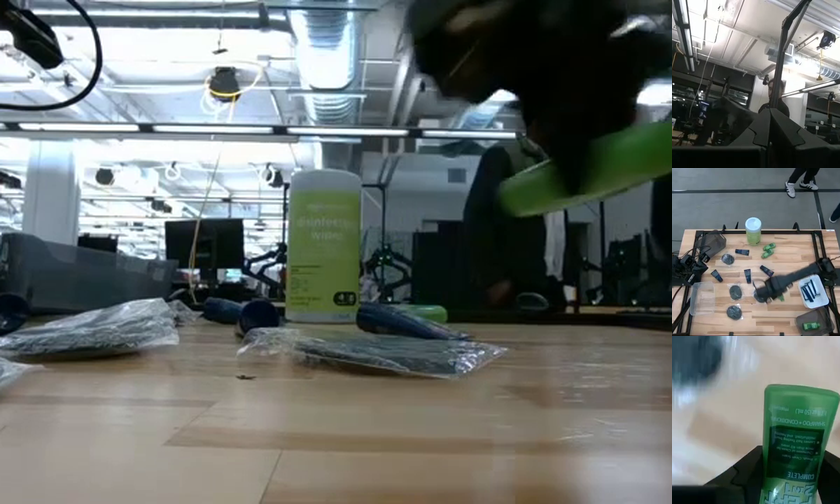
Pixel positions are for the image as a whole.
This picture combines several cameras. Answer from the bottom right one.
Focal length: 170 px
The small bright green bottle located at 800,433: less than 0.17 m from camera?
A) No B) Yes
B) Yes
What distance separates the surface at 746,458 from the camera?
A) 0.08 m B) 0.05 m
A) 0.08 m
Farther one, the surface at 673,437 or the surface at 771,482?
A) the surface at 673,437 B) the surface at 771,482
A) the surface at 673,437
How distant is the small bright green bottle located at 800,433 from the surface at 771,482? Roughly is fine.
0.03 m
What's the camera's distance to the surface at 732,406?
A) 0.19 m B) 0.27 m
A) 0.19 m
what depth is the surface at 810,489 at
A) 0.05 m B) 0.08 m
B) 0.08 m
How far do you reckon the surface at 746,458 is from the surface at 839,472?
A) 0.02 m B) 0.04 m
B) 0.04 m
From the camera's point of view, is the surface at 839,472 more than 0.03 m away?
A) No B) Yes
B) Yes
